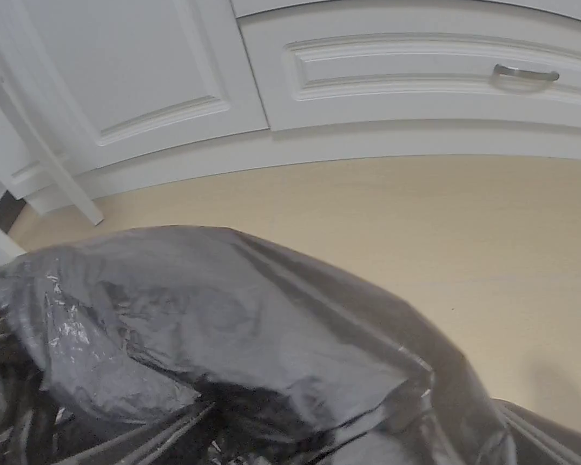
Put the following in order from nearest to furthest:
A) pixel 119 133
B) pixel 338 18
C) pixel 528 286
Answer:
pixel 528 286
pixel 338 18
pixel 119 133

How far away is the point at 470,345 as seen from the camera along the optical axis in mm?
251

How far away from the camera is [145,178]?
0.588 meters

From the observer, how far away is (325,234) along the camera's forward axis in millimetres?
403

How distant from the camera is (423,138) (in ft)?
1.421

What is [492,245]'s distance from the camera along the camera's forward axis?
1.049 feet

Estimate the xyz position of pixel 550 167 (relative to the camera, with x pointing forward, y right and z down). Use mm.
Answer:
(378, 470, -137)

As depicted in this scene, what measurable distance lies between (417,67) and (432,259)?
270mm

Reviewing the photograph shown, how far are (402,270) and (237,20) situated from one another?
39.6 cm

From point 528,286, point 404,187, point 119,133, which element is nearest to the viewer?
point 528,286

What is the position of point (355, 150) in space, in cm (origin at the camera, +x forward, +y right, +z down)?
(48.0, 11.1, -14.6)

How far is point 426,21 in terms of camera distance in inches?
11.34

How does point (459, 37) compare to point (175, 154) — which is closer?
point (459, 37)

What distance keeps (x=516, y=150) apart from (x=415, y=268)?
0.329 m

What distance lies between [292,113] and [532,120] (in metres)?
0.399

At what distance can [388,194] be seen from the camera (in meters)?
0.423

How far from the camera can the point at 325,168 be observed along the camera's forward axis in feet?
1.632

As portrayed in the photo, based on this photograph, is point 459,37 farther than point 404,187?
No

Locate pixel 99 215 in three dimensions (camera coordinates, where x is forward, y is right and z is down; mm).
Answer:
(582, -429, -47)

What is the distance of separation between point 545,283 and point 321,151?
41.0 centimetres

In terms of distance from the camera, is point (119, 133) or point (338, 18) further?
point (119, 133)

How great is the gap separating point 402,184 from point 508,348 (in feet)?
0.955

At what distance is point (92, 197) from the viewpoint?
0.649 m
